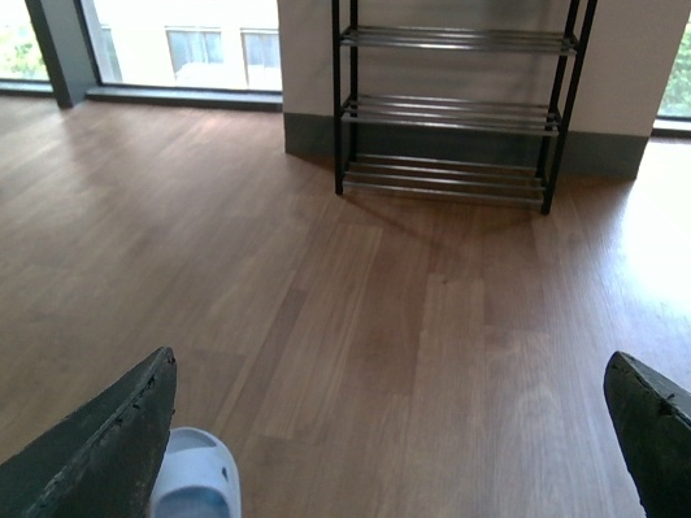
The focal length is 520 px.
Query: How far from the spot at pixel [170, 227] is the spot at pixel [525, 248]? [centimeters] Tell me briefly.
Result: The distance is about 73.2 centimeters.
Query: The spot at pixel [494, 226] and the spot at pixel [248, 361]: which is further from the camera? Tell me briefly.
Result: Probably the spot at pixel [494, 226].
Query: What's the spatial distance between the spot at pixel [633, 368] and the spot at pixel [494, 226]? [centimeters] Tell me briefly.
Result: Straight line: 104.4 centimeters.
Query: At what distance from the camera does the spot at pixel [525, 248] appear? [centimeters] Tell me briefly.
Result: 103.2 centimeters, roughly.
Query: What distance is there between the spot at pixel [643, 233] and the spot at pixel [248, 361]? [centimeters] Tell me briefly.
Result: The distance is about 85.3 centimeters.
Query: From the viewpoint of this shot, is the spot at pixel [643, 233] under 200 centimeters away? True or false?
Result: True
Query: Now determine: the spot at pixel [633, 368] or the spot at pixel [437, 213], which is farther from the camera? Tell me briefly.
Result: I think the spot at pixel [437, 213].
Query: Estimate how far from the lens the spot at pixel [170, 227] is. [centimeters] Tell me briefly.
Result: Roughly 109.1 centimeters.
